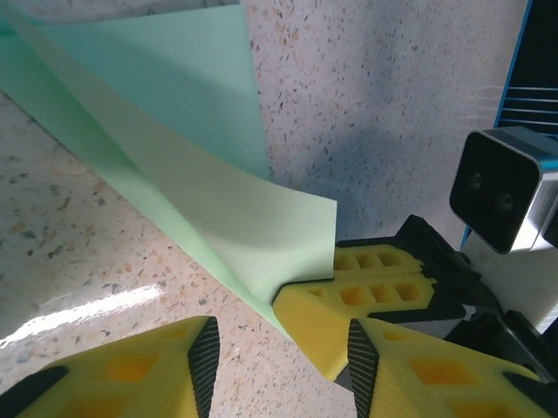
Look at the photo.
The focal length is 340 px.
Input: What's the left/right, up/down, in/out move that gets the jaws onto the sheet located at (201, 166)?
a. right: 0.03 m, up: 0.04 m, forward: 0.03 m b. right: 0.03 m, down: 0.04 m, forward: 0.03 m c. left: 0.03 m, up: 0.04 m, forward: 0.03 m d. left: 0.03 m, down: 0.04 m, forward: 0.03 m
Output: c
